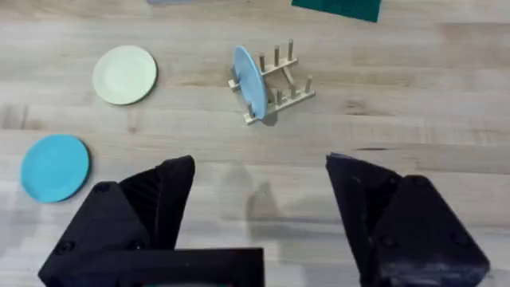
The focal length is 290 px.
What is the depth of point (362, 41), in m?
0.526
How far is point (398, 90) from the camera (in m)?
0.500
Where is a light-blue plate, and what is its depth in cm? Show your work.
Position in the image: (56, 164)
Opposite edges: (21, 168), (88, 168)
Size in the image = 88 − 21 = 67 px
Real size ≈ 11.8 cm
Distance from the camera = focal length × real size ÷ size in the image = 290 × 11.8 ÷ 67 = 51.1 cm
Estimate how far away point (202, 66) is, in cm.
52.7
